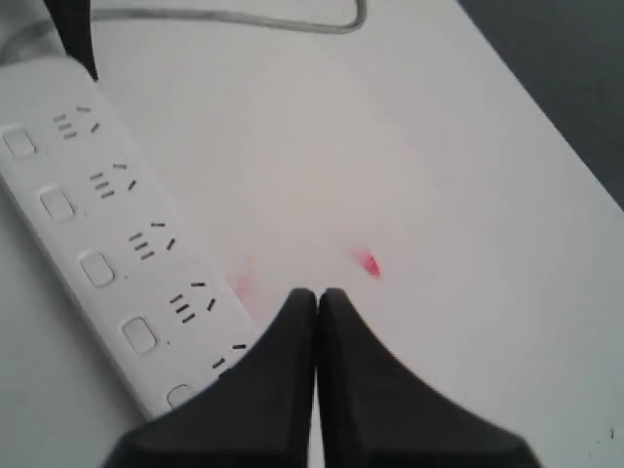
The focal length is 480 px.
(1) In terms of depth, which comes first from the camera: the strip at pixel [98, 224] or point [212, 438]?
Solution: Point [212, 438].
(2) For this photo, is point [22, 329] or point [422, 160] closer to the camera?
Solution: Point [22, 329].
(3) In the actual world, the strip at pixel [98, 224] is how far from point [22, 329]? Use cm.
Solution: About 6.7 cm.
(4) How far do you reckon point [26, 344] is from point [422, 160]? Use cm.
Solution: About 32.4 cm.
